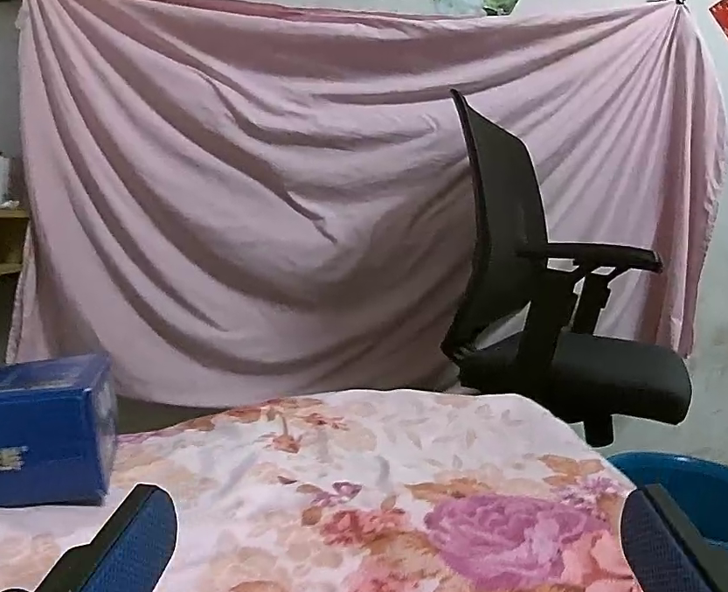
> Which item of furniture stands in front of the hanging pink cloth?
A black office chair stands in front of the hanging pink cloth.
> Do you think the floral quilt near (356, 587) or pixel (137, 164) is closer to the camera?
The floral quilt near (356, 587)
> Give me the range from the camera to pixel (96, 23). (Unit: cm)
Approx. 113.1 cm
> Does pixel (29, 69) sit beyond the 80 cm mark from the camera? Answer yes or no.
Yes
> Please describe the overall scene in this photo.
The photo shows an indoor space in which a surface covered with floral fabric occupies the foreground, with a blue object at the left and the two gripper fingers at the lower edges. Behind it stands a black office chair with an armrest, and a large pink cloth hangs across the background. Part of a blue, rounded container is visible at the lower right.
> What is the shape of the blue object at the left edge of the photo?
The blue object is shaped like a rectangular box.
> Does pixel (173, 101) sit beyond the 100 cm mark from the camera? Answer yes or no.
Yes
